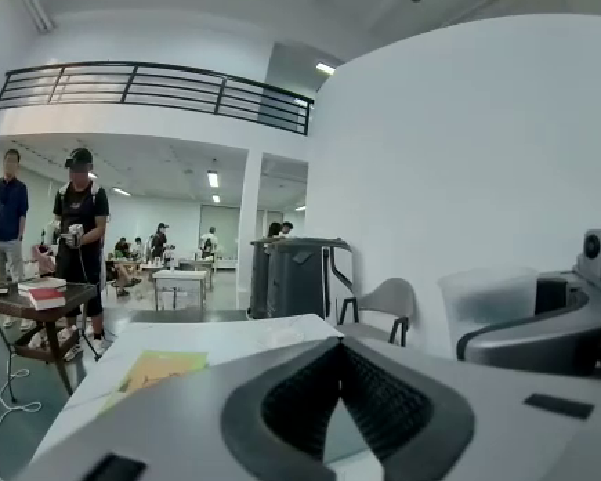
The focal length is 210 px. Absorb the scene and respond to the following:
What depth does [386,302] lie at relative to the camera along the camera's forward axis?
1383 mm

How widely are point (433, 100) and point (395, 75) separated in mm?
647

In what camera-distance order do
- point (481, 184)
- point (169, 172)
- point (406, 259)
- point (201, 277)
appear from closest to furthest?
point (481, 184) < point (406, 259) < point (201, 277) < point (169, 172)

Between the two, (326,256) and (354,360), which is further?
(326,256)

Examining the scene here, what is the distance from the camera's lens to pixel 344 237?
214.0cm

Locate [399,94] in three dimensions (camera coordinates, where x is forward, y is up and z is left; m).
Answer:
(1.502, 1.339, -0.860)

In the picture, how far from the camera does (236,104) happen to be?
9.908 feet

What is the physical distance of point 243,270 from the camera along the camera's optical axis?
3.036 meters

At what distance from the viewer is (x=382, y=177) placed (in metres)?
1.681

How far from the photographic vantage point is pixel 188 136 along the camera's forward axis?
8.771 ft

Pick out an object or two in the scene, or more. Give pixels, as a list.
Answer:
- balcony rail (156, 93)
- people (4, 231)

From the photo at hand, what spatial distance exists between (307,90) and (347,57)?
1.276 meters

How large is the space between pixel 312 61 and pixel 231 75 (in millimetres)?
2095

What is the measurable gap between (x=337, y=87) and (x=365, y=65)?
641 mm

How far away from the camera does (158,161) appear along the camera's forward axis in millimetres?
3629

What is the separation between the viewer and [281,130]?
3109 millimetres

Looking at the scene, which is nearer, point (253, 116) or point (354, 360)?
point (354, 360)

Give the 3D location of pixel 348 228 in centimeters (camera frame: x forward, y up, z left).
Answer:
(209.1, 12.1, -49.5)
